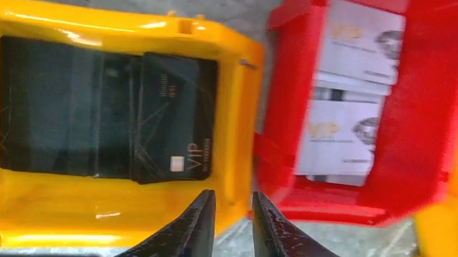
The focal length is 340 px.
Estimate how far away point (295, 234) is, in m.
0.099
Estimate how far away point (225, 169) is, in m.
0.228
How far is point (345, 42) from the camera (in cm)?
25.6
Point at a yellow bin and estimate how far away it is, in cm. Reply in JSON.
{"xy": [11, 208], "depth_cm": 20.1}
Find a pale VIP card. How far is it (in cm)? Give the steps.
Location: (360, 48)
Edges: (355, 77), (369, 7)
Size in the image = √((369 - 355)² + (77 - 7)²) = 71 px
True size ≈ 5.3 cm
Distance from the camera = focal length × true size / size in the image = 340 × 5.3 / 71 = 25.4 cm
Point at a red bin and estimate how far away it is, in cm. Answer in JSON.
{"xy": [446, 3], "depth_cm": 22.2}
